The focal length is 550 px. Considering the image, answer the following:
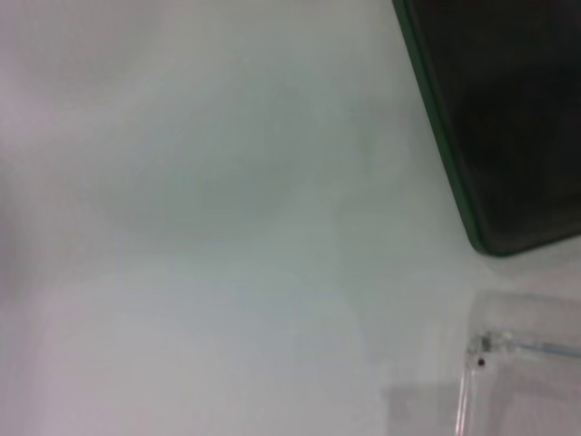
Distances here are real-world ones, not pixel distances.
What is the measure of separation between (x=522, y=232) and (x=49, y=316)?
174 millimetres

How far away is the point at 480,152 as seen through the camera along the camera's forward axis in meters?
0.20

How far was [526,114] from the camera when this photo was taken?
0.654ft

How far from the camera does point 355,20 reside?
0.21m

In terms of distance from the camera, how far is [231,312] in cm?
20.4

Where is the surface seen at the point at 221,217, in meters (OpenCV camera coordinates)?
(-0.028, -0.001, 0.207)

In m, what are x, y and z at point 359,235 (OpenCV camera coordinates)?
(0.023, 0.006, 0.205)

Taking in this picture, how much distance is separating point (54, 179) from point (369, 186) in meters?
0.12

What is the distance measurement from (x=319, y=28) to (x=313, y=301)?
10.3cm

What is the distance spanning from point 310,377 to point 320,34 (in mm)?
128

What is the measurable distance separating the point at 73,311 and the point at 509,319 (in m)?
0.16

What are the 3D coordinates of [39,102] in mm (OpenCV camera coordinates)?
(-98, -45, 211)

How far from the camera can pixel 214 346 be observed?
20.3 centimetres

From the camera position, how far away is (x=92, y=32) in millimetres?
213

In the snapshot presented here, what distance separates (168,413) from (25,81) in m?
0.14

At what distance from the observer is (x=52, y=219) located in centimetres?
20.8

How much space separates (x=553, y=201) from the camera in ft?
0.64

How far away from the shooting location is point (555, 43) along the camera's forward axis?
20.0 centimetres
